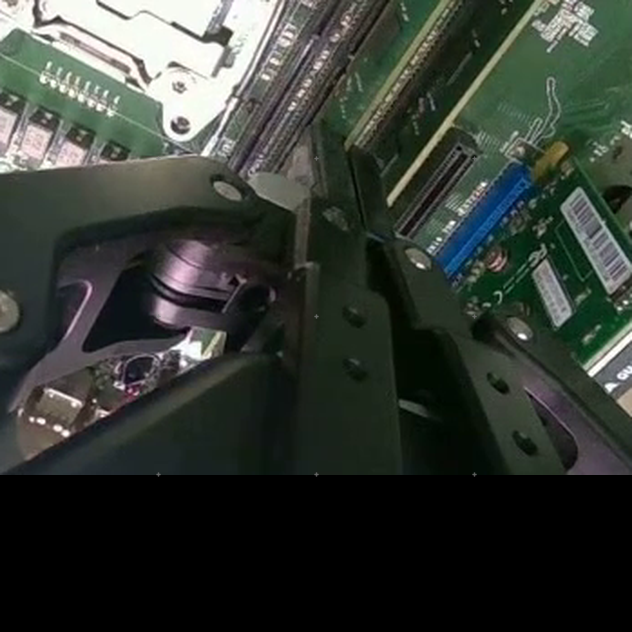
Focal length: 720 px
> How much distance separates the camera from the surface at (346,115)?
18.9 cm
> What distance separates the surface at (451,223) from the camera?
21.0 cm
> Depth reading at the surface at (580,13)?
17.6 cm
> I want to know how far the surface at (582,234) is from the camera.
16.2 cm
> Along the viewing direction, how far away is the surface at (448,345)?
10.5 cm
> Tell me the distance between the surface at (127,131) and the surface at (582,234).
12.0 cm
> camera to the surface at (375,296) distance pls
10.8 cm
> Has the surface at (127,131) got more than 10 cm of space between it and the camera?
yes
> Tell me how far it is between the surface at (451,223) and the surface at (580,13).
6.6 cm
